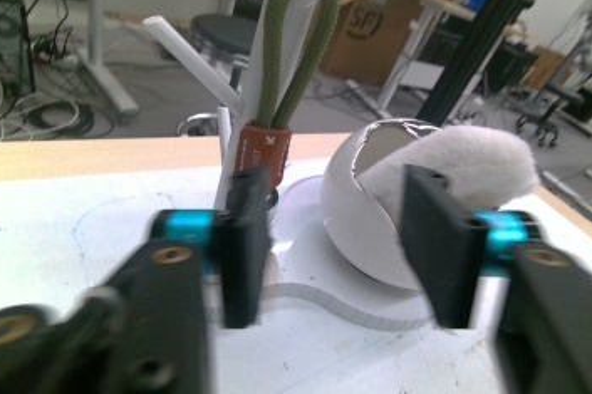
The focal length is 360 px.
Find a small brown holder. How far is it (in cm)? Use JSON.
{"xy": [264, 150], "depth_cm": 16.0}
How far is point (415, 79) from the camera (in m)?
2.392
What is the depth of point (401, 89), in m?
2.789
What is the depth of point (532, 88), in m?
3.694
